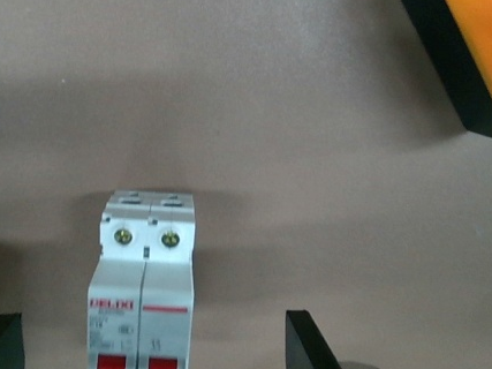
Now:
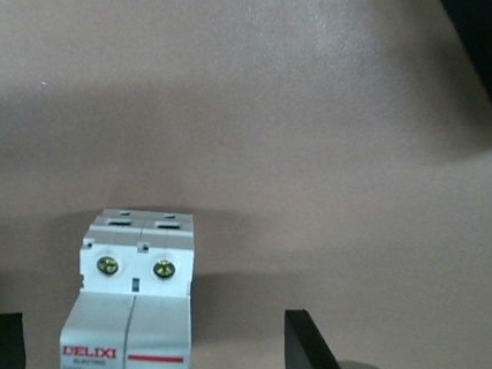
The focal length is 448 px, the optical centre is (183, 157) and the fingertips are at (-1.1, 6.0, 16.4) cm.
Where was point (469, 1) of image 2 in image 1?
[429, 14]
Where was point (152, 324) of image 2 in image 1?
[161, 283]
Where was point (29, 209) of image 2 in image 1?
[50, 190]
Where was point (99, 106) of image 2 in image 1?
[111, 101]
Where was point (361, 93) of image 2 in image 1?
[338, 90]
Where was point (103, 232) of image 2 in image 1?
[117, 209]
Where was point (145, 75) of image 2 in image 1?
[151, 74]
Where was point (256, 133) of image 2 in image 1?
[247, 124]
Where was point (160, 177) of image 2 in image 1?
[164, 162]
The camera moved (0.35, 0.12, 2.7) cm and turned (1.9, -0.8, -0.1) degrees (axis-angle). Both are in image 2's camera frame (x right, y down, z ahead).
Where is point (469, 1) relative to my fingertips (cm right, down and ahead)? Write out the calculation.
Match in image 1: (429, 14)
Lens distortion: small
With the camera's turn undone = (429, 14) rotated by (-1.9, 0.8, 0.1) degrees = (435, 30)
Disparity in x = 435 − 469 = -34 px
Pixels from centre = 435 − 183 = 252 px
Depth = (focal length × move right − pixels from centre × move ahead) / disparity = (448 × 0.35 − 252 × 2.7) / (-34) = (156.8 − 680.4) / (-34) = -523.6 / (-34) = 15.4 cm
Right of the camera ≈ 10.0 cm
Down from the camera ≈ -5.4 cm
Offset = (right, down, depth) − fingertips = (10.0, -5.4, 15.4) − (-1.1, 6.0, 16.4) = (11.1, -11.4, -1.0) cm
Would closing now pinch that exact spot? no
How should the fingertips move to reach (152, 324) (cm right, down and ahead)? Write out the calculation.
Match in image 1: (161, 283)
Lens distortion: small
With the camera's turn undone = (161, 283) rotated by (-1.9, 0.8, 0.1) degrees = (167, 299)
Disparity in y = 299 − 324 = -25 px
Pixels from centre = 299 − 157 = 142 px
Depth = (focal length × move down − pixels from centre × move ahead) / disparity = (448 × 0.12 − 142 × 2.7) / (-25) = (53.76 − 383.4) / (-25) = -329.64 / (-25) = 13.2 cm
Right of the camera = (x − centre x) × depth / focal length = (152 − 183) × 13.2 / 448 = -0.9 cm
Down from the camera = (y − centre y) × depth / focal length = (324 − 157) × 13.2 / 448 = 4.9 cm
Offset = (right, down, depth) − fingertips = (-0.9, 4.9, 13.2) − (-1.1, 6.0, 16.4) = (0.2, -1.1, -3.2) cm
Would closing now pinch that exact spot? maybe
